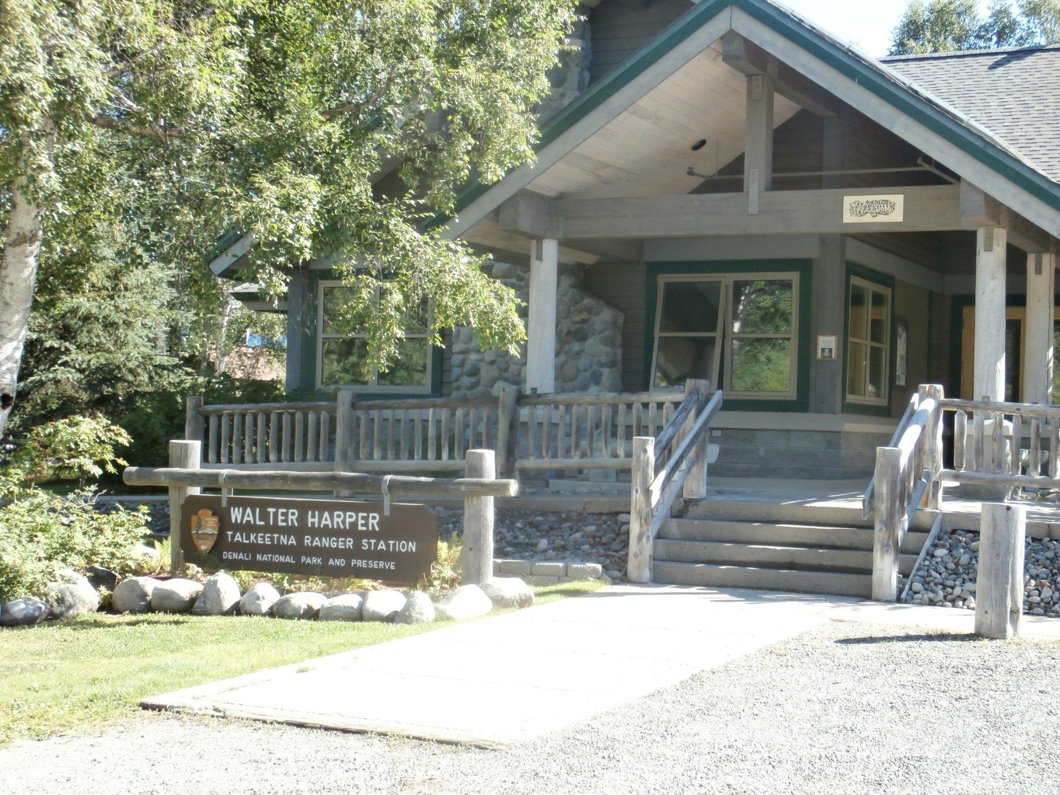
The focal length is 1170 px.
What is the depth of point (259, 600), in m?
8.336
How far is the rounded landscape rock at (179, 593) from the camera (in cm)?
852.3
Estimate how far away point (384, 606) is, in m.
8.102
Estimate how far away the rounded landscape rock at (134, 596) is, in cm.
864.8
